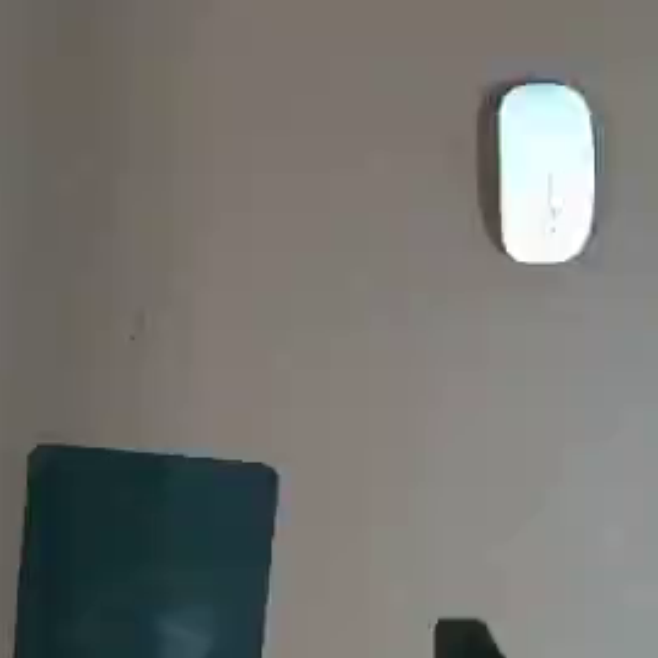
Operator: From this photo, how wide is the white mouse at (541, 118)?
Robot: Approx. 6.0 cm.
Operator: How long is the white mouse at (541, 118) physically?
Robot: Approx. 11.2 cm.
Operator: Can you tell how far the white mouse at (541, 118) is from the camera?
Robot: Approx. 59.2 cm.
